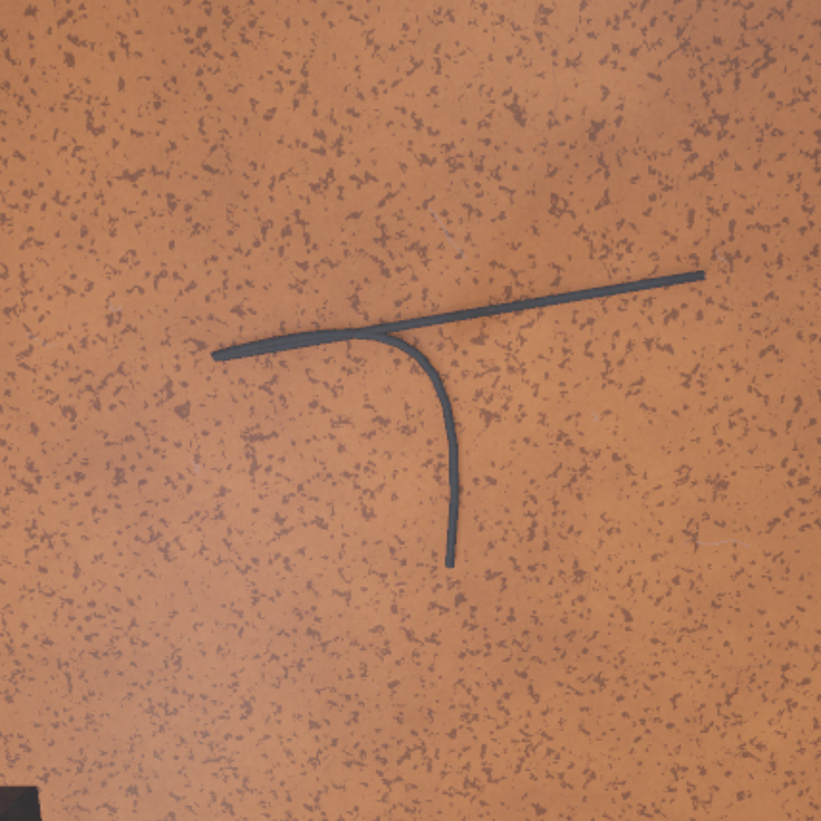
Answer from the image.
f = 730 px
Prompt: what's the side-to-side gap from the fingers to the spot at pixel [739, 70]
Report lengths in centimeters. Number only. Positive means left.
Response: -8.3

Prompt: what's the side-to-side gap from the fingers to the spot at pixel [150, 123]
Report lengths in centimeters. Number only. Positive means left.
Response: 9.3

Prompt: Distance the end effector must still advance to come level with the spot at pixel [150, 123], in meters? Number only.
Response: 0.159

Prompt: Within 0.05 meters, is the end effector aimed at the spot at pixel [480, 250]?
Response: no

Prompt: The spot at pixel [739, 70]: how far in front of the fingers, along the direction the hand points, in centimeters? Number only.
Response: 15.9

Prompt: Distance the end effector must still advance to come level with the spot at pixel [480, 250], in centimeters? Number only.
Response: 15.9

